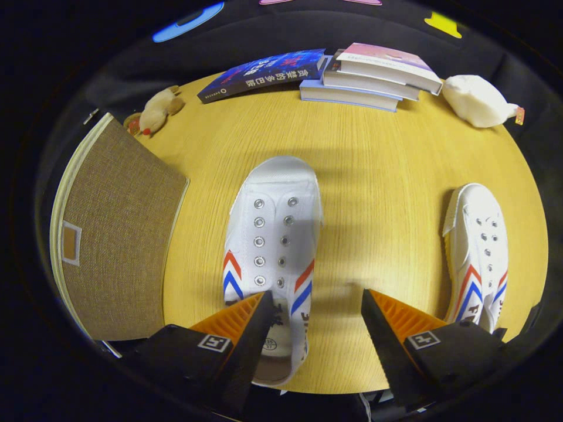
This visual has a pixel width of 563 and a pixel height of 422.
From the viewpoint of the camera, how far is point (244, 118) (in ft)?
0.98

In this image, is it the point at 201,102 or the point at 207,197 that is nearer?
the point at 207,197

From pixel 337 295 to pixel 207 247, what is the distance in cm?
15.1

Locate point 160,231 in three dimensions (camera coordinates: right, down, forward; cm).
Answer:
(-15.5, 2.7, 20.8)

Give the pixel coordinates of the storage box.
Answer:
[115, 234]

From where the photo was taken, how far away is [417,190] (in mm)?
176

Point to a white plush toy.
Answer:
(478, 101)

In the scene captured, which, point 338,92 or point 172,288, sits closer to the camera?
point 172,288

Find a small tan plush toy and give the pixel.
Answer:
[159, 110]

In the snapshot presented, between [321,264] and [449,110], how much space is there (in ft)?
1.40

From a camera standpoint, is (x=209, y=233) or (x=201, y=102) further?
(x=201, y=102)

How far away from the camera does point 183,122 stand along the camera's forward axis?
1.159 feet

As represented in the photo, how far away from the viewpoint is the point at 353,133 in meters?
0.23

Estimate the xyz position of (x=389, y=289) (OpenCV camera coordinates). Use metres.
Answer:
(0.095, 0.083, 0.141)

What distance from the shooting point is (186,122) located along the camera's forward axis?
1.141 feet

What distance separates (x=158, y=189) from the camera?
19.9 cm

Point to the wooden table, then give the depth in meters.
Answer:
[385, 176], 0.193 meters

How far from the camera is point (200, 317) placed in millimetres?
174

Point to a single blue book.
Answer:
(264, 73)

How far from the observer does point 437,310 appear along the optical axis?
0.12 meters

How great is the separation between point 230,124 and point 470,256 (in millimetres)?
389

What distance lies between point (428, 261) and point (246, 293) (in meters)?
0.17
